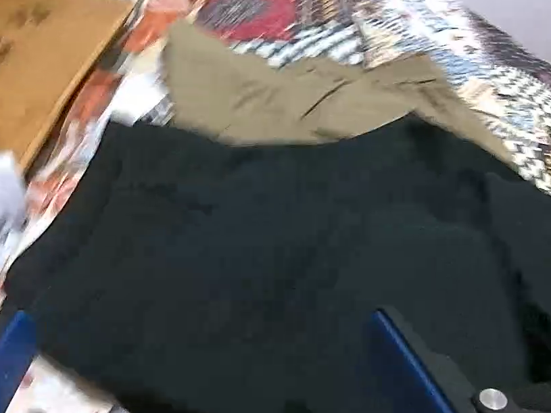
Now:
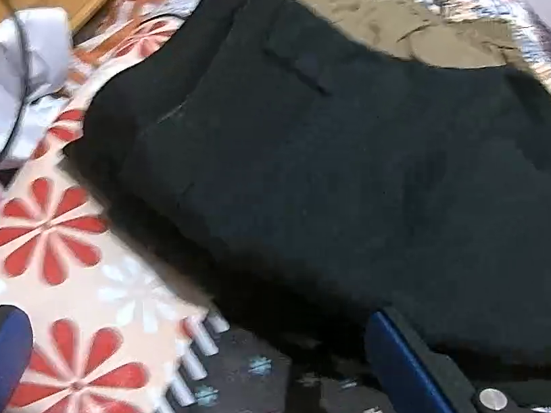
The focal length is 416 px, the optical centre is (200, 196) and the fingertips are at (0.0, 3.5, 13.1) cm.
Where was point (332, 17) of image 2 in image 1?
[227, 120]
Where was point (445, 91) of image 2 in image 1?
[335, 168]
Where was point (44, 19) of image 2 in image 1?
out of view
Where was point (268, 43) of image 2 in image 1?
[153, 178]
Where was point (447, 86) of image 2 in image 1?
[337, 162]
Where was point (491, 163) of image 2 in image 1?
[382, 229]
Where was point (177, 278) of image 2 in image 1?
[88, 385]
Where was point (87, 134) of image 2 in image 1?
[10, 299]
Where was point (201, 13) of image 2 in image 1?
[95, 164]
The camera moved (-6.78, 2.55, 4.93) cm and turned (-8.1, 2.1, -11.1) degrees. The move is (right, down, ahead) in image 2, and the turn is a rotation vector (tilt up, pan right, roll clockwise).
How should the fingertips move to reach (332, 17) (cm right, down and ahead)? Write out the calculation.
Same point in image 1: (227, 120)
Lens distortion: too large to triangulate
Depth by eye ≈ 28.4 cm
Right of the camera ≈ 10.0 cm
Down from the camera ≈ -13.6 cm
Offset = (right, down, depth) - fingertips = (10.0, -13.6, 28.4) - (0.0, 3.5, 13.1) = (10.0, -17.1, 15.3) cm
Between the fingers? no
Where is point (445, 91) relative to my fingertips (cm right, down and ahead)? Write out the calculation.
Same point in image 1: (335, 168)
Lens distortion: too large to triangulate
Depth by eye ≈ 22.7 cm
Right of the camera ≈ 15.7 cm
Down from the camera ≈ -6.7 cm
Offset = (right, down, depth) - fingertips = (15.7, -6.7, 22.7) - (0.0, 3.5, 13.1) = (15.7, -10.2, 9.6) cm
Between the fingers? no
